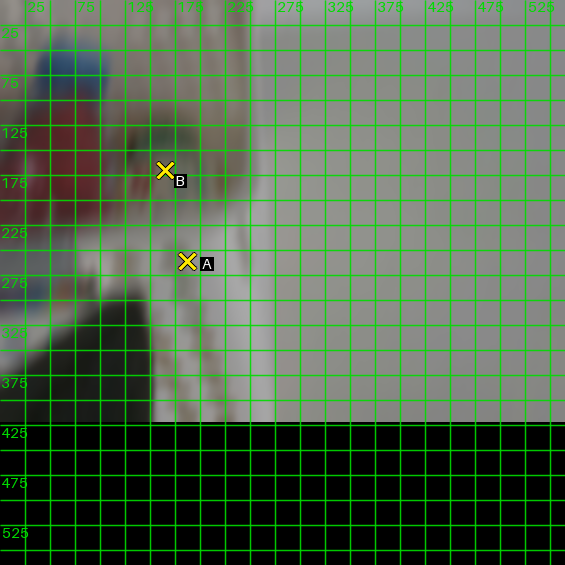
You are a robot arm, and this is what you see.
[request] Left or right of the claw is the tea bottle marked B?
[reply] Left.
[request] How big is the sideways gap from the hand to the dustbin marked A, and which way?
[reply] 5.9 centimeters to the left.
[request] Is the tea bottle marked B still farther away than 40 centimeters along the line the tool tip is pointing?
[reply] Nope.
